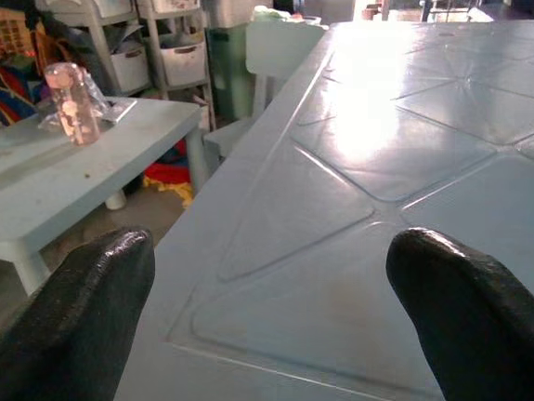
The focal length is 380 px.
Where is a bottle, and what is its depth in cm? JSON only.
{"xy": [64, 76], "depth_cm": 88.4}
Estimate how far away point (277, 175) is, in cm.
23.1
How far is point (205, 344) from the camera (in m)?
0.130
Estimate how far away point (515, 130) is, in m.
0.279
